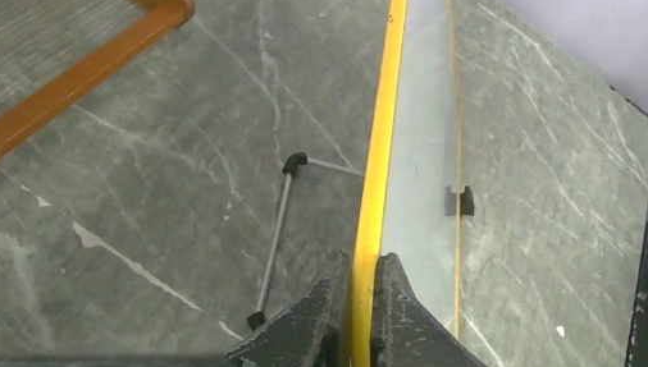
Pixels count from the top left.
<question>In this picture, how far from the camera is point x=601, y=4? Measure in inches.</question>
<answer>29.0 inches</answer>
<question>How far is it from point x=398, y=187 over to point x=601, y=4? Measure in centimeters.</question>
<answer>72.0 centimeters</answer>
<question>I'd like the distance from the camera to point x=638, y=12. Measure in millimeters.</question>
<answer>716 millimeters</answer>
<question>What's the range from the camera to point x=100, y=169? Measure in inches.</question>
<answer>16.0 inches</answer>
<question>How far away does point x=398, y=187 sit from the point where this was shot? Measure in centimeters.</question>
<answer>16.8 centimeters</answer>
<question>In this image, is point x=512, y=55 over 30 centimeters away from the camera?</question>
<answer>Yes</answer>
